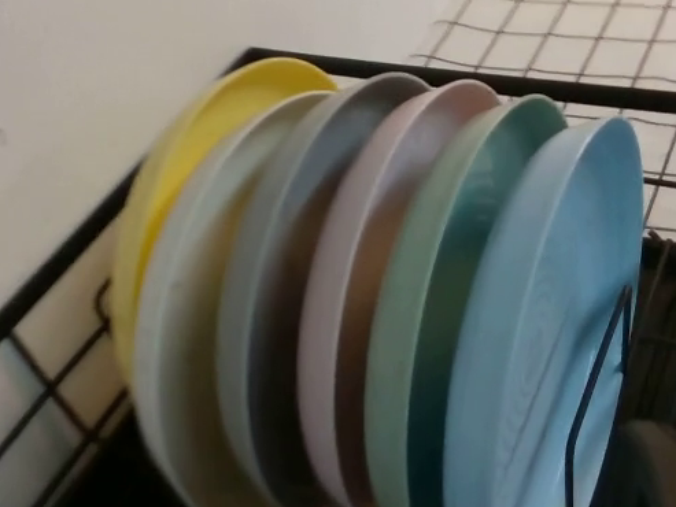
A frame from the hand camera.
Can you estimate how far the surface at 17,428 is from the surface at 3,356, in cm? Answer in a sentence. The Euclidean distance from the surface at 3,356 to the surface at 17,428 measures 4.3 centimeters.
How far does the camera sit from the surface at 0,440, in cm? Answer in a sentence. Measured from the camera, the surface at 0,440 is 43.9 centimeters away.
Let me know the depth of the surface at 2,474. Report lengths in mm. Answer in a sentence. The z-distance from the camera to the surface at 2,474 is 444 millimeters.
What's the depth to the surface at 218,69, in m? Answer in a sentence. The surface at 218,69 appears at a camera distance of 0.523 meters.
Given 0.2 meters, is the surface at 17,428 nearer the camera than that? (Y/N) N
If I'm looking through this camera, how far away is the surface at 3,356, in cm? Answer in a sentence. Measured from the camera, the surface at 3,356 is 42.6 centimeters away.
